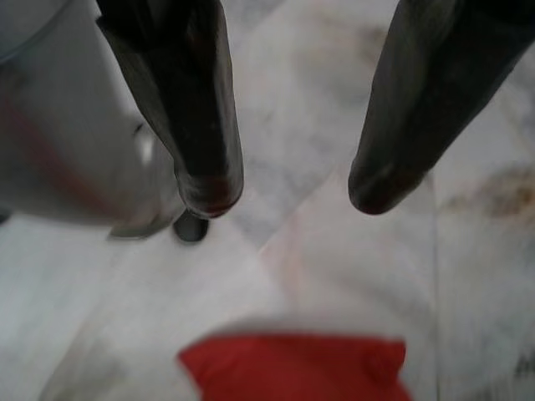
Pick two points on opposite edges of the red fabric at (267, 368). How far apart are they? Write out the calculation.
Physical span ~ 37.9 cm
Endpoints: (187, 368), (399, 368)
Span in the image = 399 - 187 = 212 px
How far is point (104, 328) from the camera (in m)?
0.54
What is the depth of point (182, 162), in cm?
7.0
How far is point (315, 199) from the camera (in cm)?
64.1
